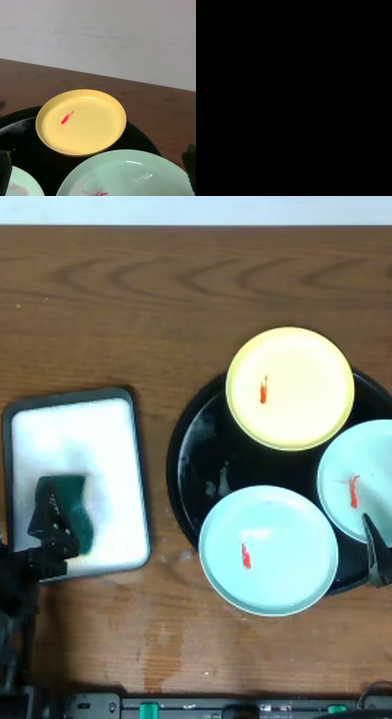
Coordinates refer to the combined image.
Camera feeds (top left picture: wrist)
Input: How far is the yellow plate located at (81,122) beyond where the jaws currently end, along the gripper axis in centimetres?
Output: 24.3 centimeters
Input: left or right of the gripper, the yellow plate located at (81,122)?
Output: left
